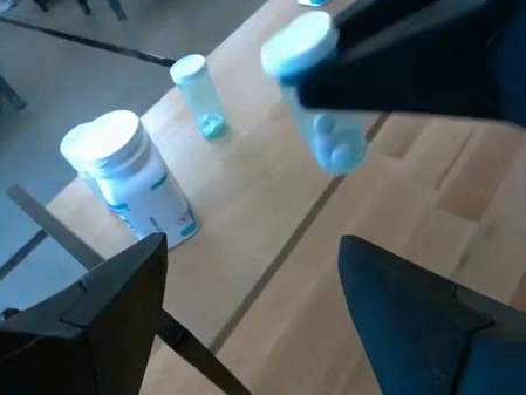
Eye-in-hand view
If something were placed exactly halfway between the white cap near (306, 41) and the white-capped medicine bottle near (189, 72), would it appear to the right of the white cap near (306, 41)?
no
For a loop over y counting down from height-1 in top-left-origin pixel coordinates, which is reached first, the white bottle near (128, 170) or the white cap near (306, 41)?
the white bottle
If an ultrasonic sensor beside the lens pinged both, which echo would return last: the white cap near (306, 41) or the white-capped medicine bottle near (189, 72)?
the white-capped medicine bottle
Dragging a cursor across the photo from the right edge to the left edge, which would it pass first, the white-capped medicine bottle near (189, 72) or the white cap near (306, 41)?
the white cap
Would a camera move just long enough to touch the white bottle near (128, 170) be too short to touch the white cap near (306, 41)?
no
